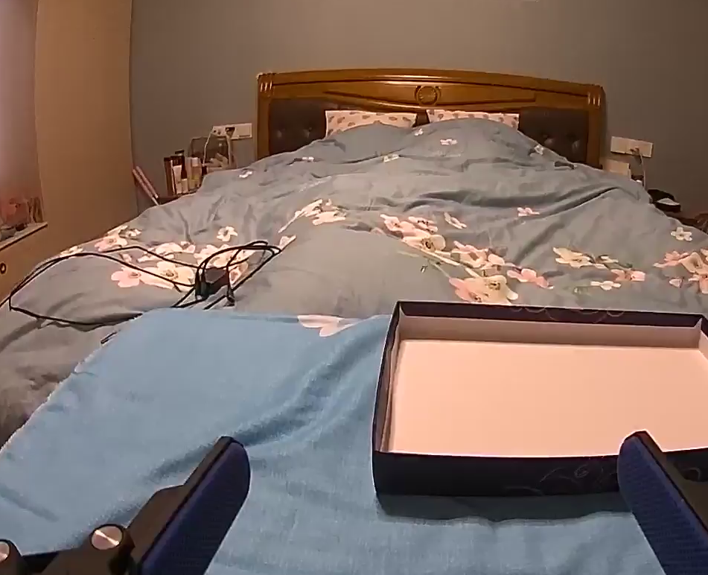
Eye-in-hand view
- Checking: how far is point (665,257) from my camera right now? [centimetres] Round it. Tell me briefly.
- Point (665,257) sits about 85 cm away.
- How long would a straight line from point (358,485) to point (665,257) be? [centimetres] Round it. Tell me briefly.
- Straight line: 94 cm.
- From the camera, how far is point (683,129)? [centimetres] Round it. Tell me briefly.
- 195 cm.
